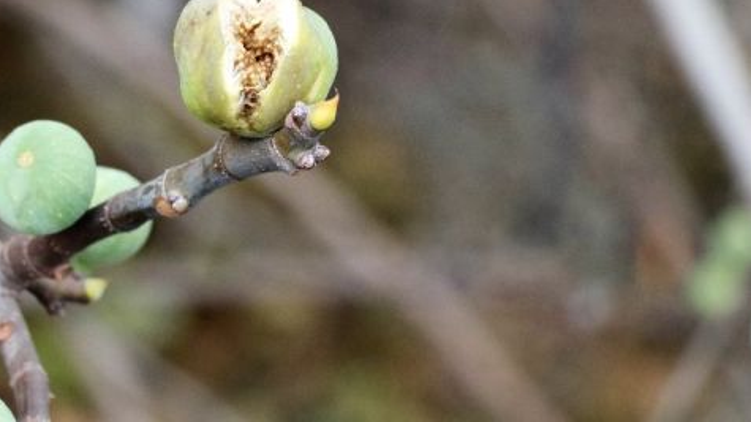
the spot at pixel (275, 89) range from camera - 17 inches
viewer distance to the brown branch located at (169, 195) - 18 inches
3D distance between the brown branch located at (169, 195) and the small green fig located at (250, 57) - 2 inches
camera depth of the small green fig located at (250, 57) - 17 inches
